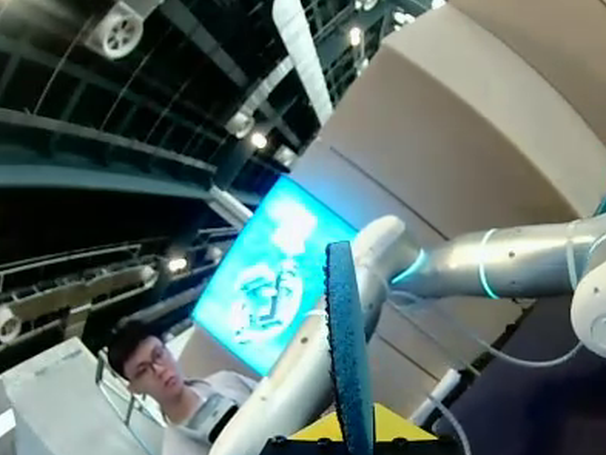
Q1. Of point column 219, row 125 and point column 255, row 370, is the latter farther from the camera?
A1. Nope

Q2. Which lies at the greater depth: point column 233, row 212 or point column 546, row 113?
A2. Point column 233, row 212

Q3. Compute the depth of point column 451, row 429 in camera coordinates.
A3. 0.73 m

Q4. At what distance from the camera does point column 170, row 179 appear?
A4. 6.32 m

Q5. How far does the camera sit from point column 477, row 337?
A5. 1.83 m

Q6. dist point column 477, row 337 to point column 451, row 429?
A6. 1.33 m

